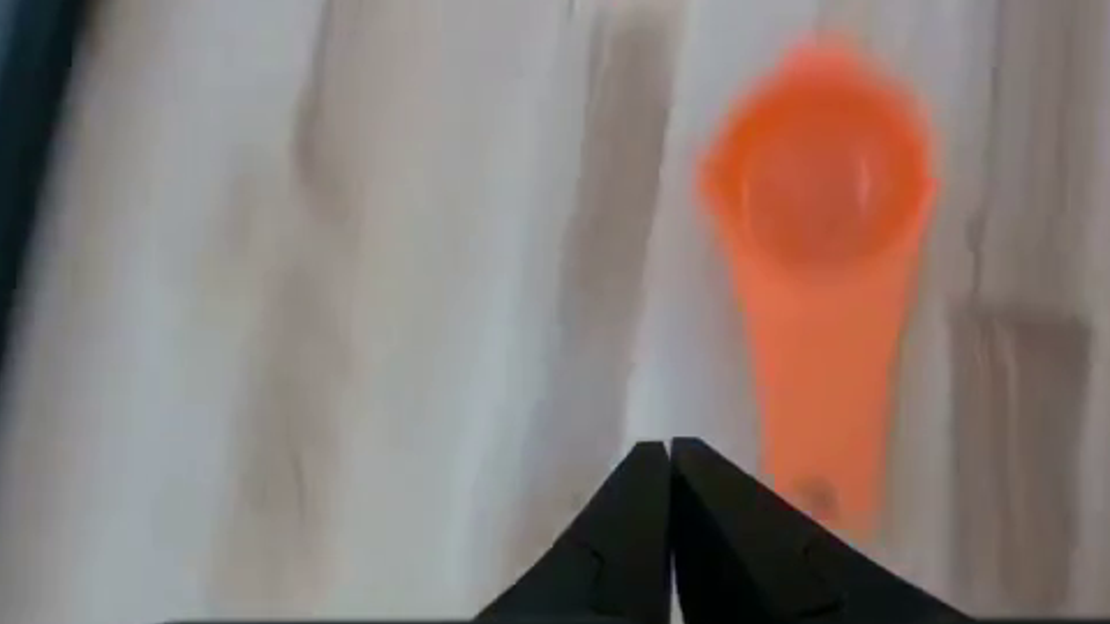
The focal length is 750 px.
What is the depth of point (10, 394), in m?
0.27
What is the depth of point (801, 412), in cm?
22.9
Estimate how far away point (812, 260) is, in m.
0.23
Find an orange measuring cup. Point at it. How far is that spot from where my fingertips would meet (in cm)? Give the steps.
Where the fingertips would meet: pixel (666, 474), depth ≈ 11.0 cm
Orange measuring cup: pixel (817, 174), depth ≈ 23.5 cm
Forward = object depth − fingertip depth = 23.5 − 11.0 = 12.5 cm
Right of the fingertips ≈ 5.9 cm
Down from the fingertips ≈ -7.2 cm
Straight-line distance = √(forward² + right² + down²) = √(12.5² + 5.9² + (-7.2)²) = 15.6 cm
